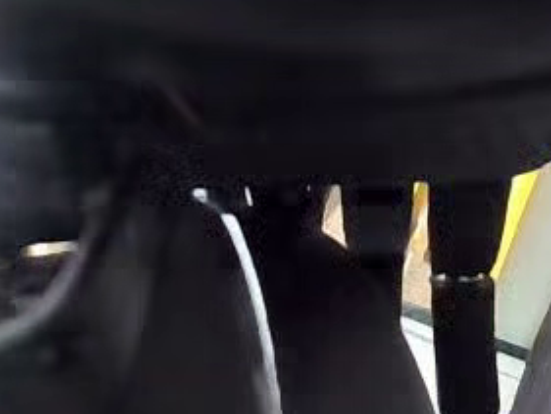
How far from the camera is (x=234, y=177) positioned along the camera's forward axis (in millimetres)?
69

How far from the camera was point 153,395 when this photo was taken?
53 millimetres

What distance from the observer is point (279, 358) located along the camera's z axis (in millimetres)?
70

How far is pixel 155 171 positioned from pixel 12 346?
0.074ft

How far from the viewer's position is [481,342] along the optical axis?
5.36 inches

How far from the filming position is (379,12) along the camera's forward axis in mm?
54

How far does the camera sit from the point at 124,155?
6.0 centimetres

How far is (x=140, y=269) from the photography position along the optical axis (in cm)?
5.5

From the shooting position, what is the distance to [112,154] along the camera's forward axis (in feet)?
0.194

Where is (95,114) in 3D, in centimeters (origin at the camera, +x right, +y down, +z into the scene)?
(-1.7, -0.8, 5.8)

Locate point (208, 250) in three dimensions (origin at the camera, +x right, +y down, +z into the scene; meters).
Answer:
(-0.007, 0.005, 0.063)

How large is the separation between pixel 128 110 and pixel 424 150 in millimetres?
32

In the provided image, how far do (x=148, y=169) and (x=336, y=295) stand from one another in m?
0.030

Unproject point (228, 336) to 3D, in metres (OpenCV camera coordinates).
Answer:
(-0.005, 0.014, 0.061)

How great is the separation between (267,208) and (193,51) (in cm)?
3.6

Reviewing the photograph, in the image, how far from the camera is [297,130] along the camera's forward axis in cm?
6.4

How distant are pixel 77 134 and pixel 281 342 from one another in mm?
33

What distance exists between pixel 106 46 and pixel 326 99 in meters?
0.021
